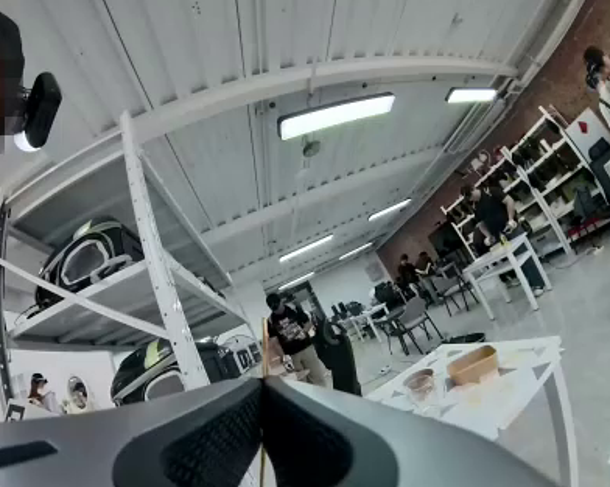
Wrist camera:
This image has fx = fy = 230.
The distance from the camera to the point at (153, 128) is 52.9 in.
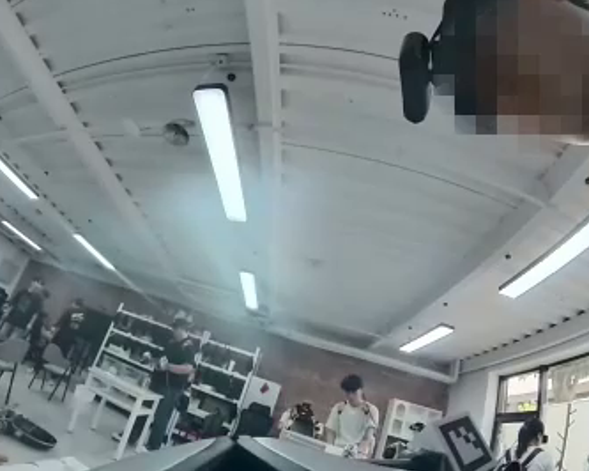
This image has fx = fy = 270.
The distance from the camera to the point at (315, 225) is 112.2 in.
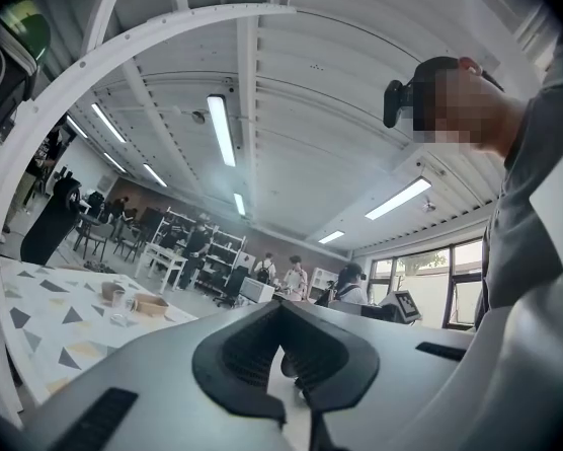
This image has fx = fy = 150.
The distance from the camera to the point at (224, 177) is 142.7 in.
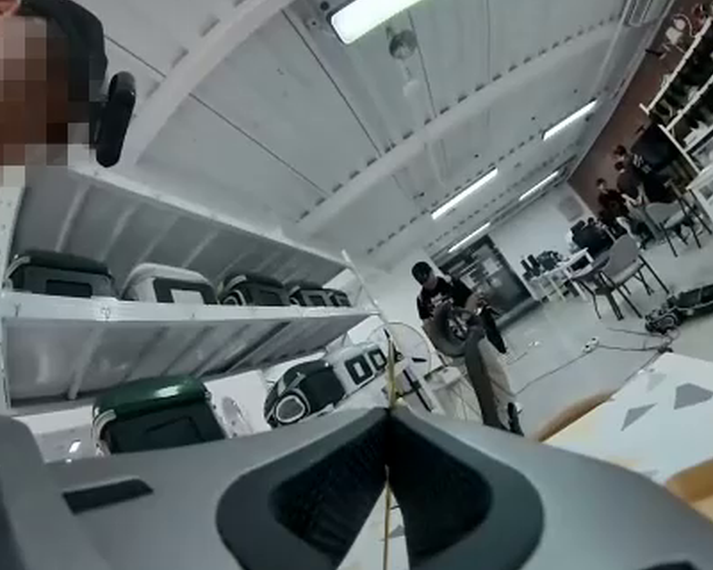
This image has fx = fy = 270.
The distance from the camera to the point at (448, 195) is 168.4 in.
